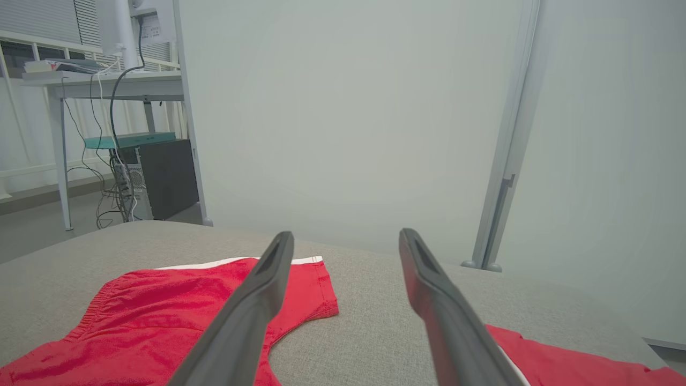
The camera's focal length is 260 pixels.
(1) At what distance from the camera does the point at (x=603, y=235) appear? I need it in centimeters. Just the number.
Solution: 64.5
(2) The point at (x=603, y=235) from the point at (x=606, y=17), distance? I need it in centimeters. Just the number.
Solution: 50.6
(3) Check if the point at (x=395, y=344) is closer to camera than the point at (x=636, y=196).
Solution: Yes
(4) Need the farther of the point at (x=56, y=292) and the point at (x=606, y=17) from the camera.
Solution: point at (x=606, y=17)
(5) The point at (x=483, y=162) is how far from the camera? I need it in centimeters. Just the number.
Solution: 68.4
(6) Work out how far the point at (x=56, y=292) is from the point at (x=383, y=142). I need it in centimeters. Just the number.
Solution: 73.4
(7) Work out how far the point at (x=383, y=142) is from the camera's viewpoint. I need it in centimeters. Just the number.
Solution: 73.9
